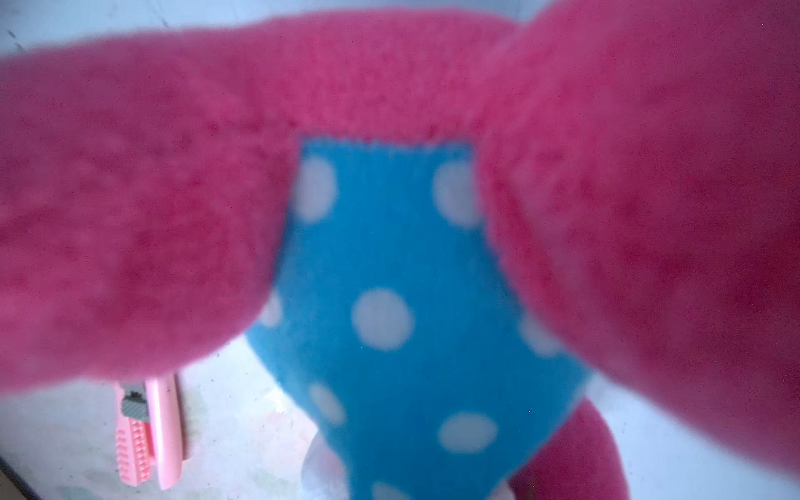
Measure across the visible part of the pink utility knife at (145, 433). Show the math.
Physical span ≈ 3.4 cm
Endpoints: (116, 436), (181, 430)
Span in the image = √((181 − 116)² + (436 − 430)²) = 65 px
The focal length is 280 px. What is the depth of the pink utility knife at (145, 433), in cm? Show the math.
Depth = focal length × physical span / span in the image = 280 × 3.4 / 65 = 14.6 cm
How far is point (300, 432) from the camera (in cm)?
15.8
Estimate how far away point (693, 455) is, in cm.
13.9
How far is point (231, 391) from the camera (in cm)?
15.4
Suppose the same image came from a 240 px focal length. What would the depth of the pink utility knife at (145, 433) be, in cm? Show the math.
Depth = focal length × physical span / span in the image = 240 × 3.4 / 65 = 12.6 cm
